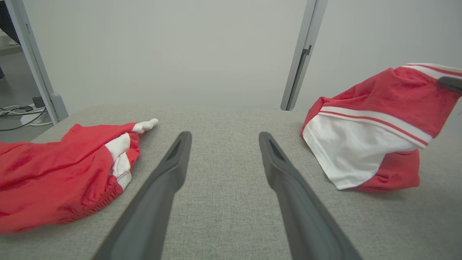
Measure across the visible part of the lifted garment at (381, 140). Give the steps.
True size ~ 15.7 cm
Opposite edges: (381, 72), (381, 191)
Apparent size = 191 - 72 = 119 px
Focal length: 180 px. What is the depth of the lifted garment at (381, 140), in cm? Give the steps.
Distance = focal length * true size / apparent size = 180 * 15.7 / 119 = 23.7 cm
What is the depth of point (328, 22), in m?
0.600
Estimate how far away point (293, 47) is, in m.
0.642
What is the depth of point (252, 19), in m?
0.595
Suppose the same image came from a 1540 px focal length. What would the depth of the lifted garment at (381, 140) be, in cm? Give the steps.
Distance = focal length * true size / apparent size = 1540 * 15.7 / 119 = 203.2 cm
